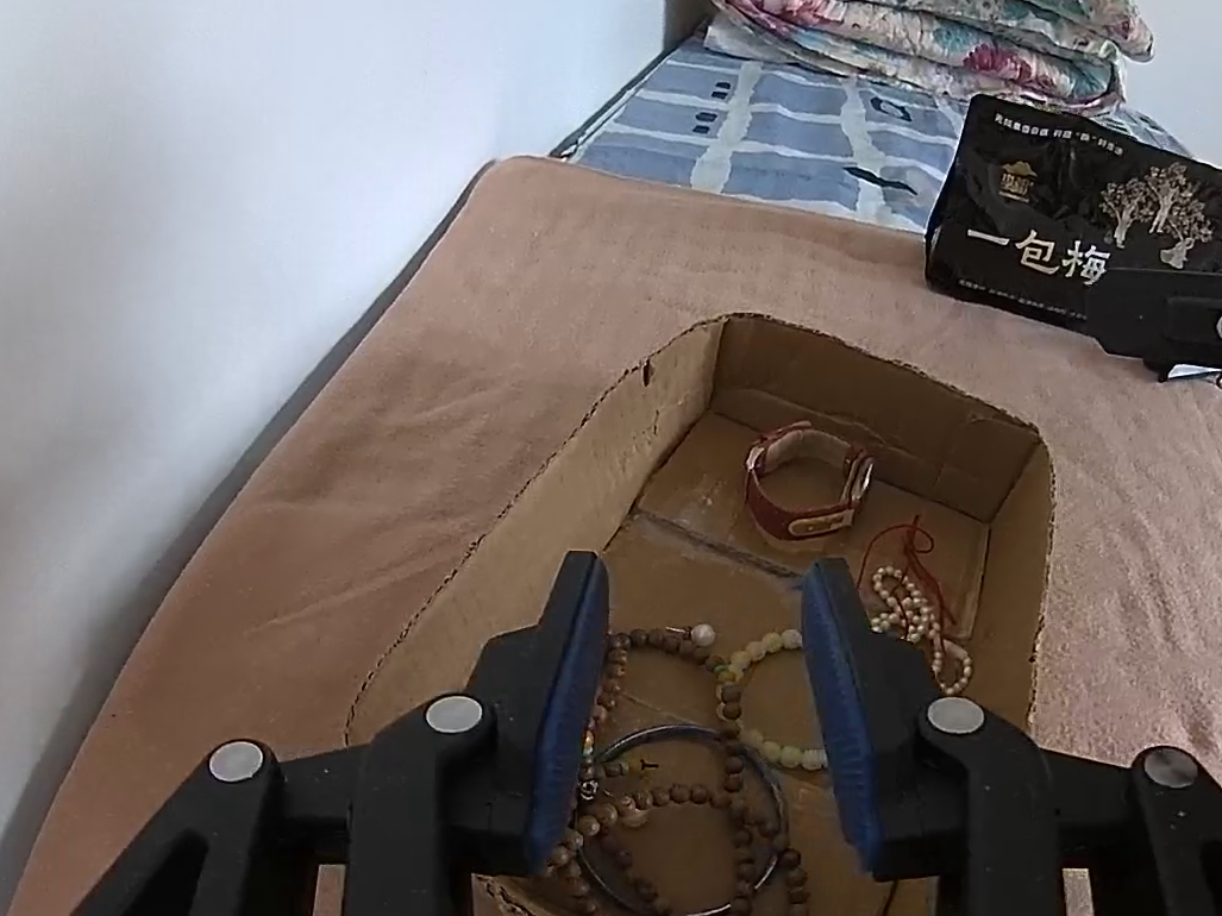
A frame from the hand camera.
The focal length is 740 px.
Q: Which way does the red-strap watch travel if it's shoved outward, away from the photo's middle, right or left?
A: right
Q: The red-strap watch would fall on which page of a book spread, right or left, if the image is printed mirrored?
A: left
